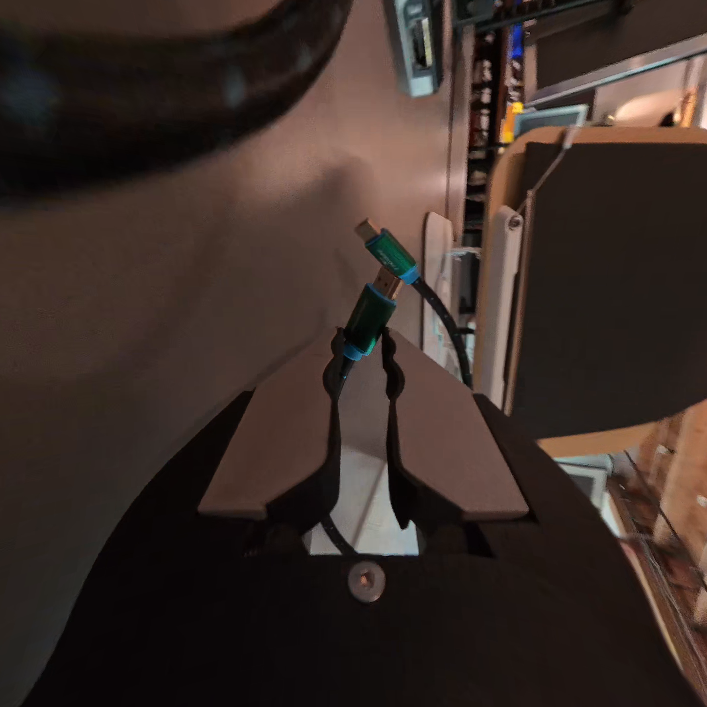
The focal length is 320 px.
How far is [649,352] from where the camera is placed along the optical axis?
351 millimetres

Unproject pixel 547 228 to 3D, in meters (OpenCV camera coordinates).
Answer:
(0.176, -0.112, 0.287)

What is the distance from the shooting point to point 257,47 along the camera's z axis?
0.116 meters

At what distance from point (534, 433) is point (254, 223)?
0.354 metres

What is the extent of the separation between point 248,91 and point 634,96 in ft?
24.935

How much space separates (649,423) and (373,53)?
0.478 m

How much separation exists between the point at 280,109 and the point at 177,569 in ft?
0.534

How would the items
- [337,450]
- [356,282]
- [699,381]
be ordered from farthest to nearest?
[699,381] → [356,282] → [337,450]

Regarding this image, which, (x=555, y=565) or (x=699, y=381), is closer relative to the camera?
(x=555, y=565)

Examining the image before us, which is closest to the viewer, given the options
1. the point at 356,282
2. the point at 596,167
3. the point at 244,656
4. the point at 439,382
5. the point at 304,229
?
the point at 244,656

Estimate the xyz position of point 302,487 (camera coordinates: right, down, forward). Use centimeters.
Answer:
(-1.1, 2.9, 6.8)

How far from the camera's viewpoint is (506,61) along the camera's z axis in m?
1.648

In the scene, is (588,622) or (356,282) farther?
(356,282)

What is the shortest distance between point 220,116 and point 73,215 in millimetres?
58

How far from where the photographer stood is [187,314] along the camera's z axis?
108 mm

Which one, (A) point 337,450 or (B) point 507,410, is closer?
(A) point 337,450

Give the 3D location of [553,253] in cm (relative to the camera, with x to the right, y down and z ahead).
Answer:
(18.6, -9.2, 29.4)

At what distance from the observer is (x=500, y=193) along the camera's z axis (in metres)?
0.286

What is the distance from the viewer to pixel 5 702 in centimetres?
7.4

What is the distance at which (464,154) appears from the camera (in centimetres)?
56.1

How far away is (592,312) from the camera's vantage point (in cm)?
31.8

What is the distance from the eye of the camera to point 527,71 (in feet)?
2.032

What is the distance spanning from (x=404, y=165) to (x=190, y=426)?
278 mm
